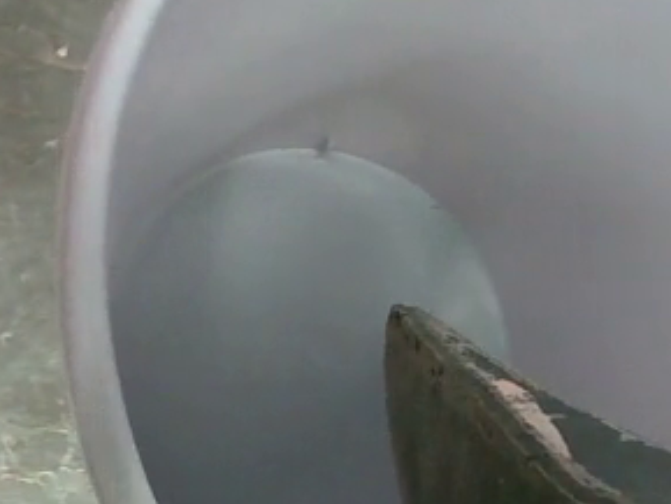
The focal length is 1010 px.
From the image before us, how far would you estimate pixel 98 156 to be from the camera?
17.8cm

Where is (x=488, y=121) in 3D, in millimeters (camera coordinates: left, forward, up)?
(-55, 384, 49)

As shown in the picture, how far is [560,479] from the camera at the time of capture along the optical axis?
0.09 m

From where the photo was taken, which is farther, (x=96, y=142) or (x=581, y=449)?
(x=96, y=142)

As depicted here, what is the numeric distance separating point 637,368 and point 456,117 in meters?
0.11

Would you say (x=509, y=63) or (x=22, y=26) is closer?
(x=509, y=63)

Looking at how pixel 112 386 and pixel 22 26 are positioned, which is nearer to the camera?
pixel 112 386

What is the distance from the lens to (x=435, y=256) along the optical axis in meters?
0.46

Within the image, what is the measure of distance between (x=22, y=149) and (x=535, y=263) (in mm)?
227

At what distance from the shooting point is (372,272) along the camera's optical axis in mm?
458

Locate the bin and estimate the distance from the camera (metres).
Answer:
[653, 112], 0.334 metres

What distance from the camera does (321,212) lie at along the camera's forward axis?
453mm

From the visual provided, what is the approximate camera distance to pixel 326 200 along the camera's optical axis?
0.45 m

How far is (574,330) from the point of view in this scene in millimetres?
402

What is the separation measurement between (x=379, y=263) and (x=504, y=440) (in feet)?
1.18

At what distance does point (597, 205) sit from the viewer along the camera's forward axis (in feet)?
1.23

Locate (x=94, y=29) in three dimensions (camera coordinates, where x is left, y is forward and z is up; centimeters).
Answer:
(11.4, 45.9, 10.6)

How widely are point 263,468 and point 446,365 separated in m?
0.33
